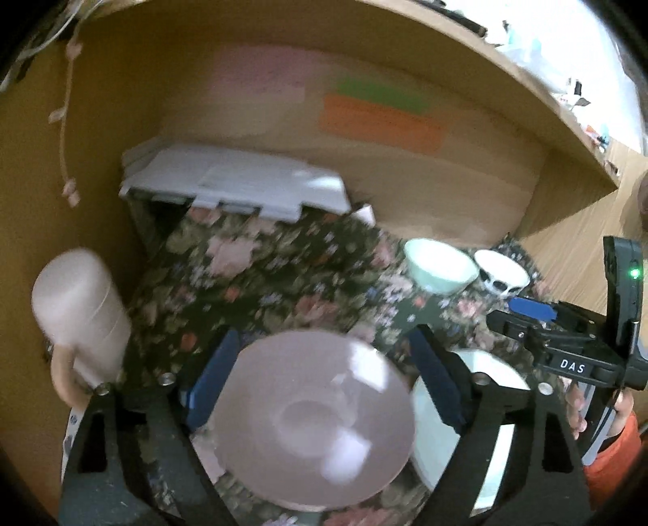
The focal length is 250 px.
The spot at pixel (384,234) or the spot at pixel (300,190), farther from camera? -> the spot at pixel (384,234)
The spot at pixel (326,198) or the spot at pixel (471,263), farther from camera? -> the spot at pixel (471,263)
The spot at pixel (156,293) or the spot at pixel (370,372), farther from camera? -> the spot at pixel (156,293)
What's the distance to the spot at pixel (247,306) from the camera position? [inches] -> Somewhere near 11.6 inches.
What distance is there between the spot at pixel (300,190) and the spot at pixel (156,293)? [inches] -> 8.3 inches
